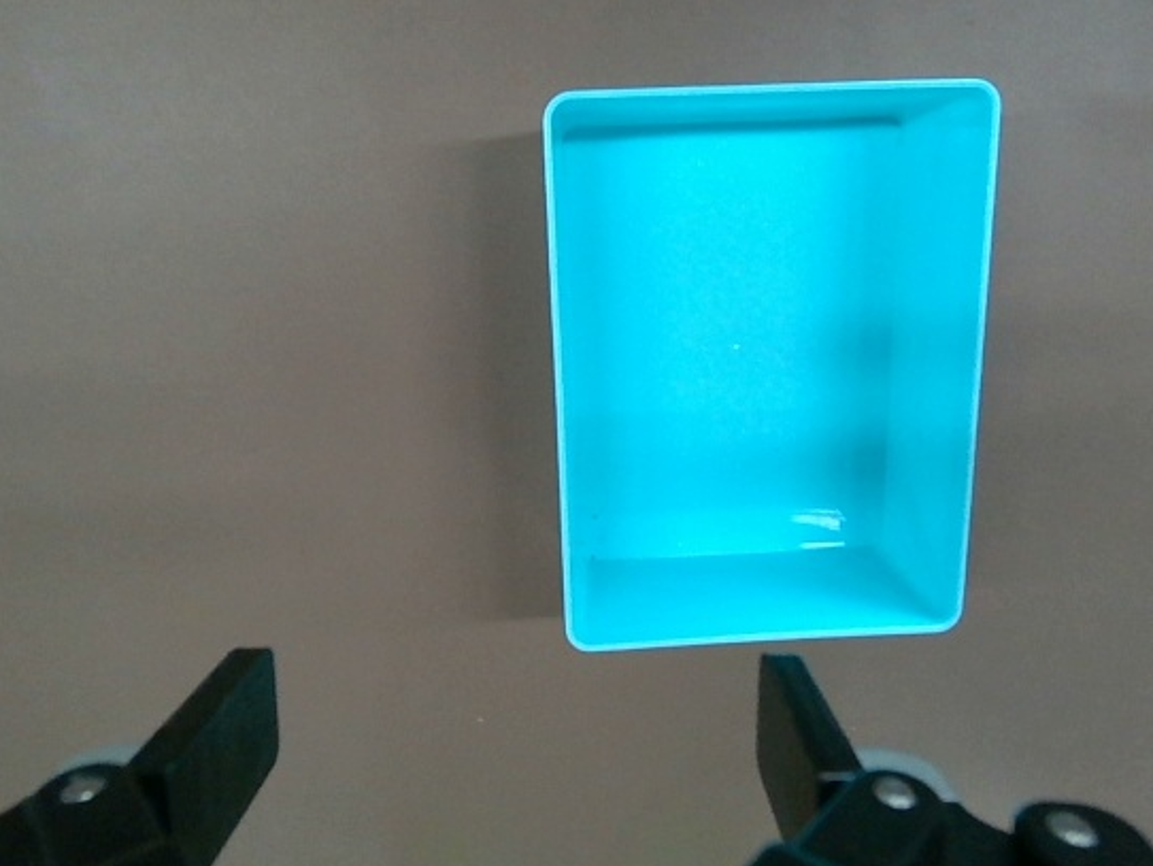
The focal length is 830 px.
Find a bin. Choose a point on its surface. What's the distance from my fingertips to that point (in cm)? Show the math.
Where the fingertips would meet: pixel (525, 673), depth ≈ 16.4 cm
Bin: pixel (766, 358), depth ≈ 54.9 cm
Ahead = object depth − fingertip depth = 54.9 − 16.4 = 38.5 cm
Right of the fingertips ≈ 13.6 cm
Down from the fingertips ≈ -7.0 cm
Straight-line distance = √(ahead² + right² + down²) = √(38.5² + 13.6² + (-7.0)²) = 41.4 cm
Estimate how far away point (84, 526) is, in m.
0.561
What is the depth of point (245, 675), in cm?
13.6
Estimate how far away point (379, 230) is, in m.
0.524
